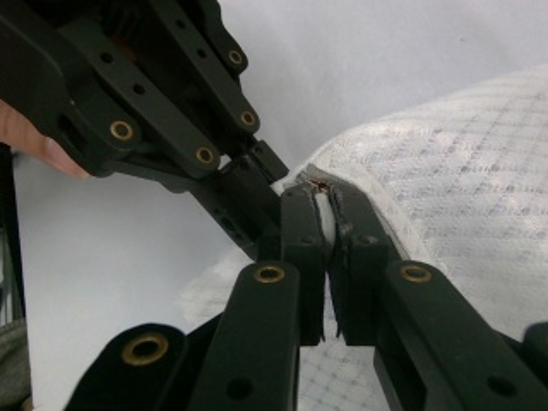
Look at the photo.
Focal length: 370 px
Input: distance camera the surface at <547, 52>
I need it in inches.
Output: 5.7 in.
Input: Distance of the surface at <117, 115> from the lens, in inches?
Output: 3.9 in.
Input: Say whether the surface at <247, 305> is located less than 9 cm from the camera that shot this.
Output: Yep.
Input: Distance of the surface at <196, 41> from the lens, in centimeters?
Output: 12.3 cm.
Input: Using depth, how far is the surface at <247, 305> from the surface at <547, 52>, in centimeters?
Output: 16.5 cm.
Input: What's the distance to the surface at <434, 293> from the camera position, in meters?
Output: 0.062 m.
